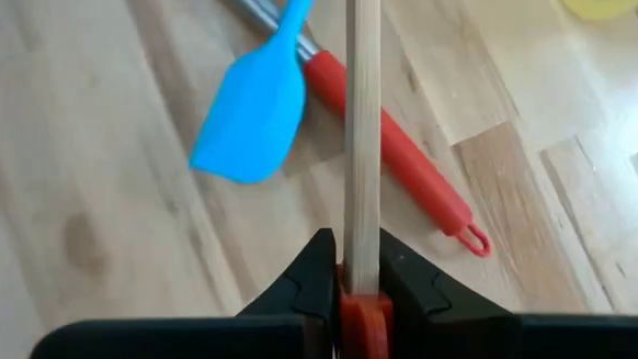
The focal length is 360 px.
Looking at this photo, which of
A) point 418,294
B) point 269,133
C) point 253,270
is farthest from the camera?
point 253,270

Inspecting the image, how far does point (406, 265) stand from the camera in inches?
3.07

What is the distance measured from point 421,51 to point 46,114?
206mm

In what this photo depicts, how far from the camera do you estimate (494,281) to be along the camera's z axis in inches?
7.35

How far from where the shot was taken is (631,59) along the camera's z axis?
20.2 cm

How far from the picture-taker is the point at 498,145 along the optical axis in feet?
0.637

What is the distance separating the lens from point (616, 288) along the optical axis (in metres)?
0.188

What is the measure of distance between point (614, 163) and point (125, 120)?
0.881 feet

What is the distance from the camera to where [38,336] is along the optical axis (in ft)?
0.576

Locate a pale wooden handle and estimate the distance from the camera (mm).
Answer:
[364, 125], 87 mm

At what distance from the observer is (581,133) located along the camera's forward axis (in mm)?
196

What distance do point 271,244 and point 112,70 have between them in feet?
0.417

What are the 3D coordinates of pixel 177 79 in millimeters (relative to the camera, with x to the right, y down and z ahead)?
(-77, -54, 192)

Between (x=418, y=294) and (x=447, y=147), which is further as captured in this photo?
(x=447, y=147)

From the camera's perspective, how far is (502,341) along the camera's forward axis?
0.038 meters

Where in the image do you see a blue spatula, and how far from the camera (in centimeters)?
(254,103), 15.5 centimeters

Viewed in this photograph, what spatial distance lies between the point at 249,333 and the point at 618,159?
0.238 meters

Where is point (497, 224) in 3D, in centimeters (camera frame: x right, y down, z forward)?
(9.6, 2.4, 19.0)

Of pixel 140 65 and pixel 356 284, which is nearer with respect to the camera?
pixel 356 284
